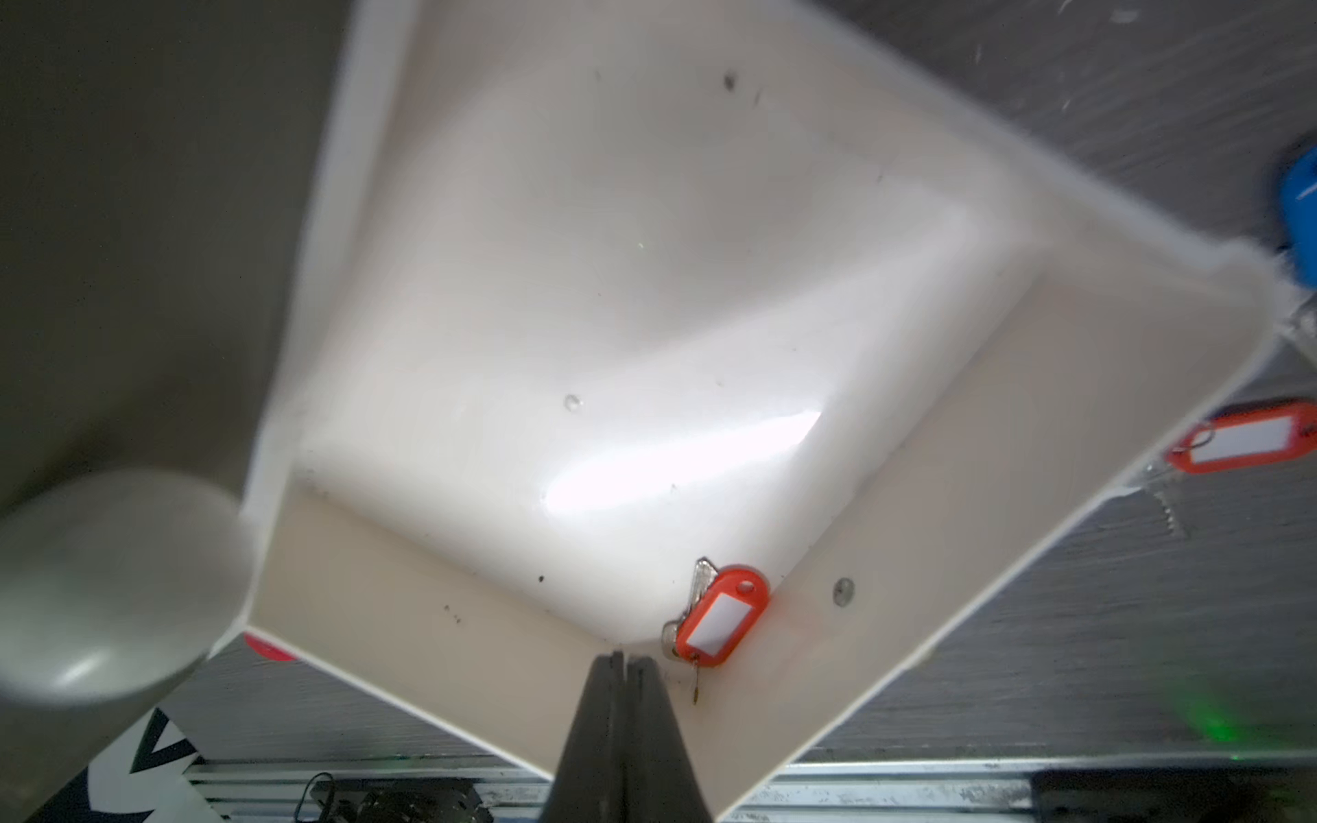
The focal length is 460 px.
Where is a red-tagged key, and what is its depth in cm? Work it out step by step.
Position in the image: (734, 601)
Endpoints: (699, 600), (744, 634)
Apparent span = sqrt((744 - 699)^2 + (634 - 600)^2) = 56 px
Actual span: about 2.3 cm
Depth = focal length * actual span / apparent span = 460 * 2.3 / 56 = 18.9 cm
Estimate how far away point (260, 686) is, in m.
0.438
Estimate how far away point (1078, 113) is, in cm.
16.0
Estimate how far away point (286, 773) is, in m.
0.486
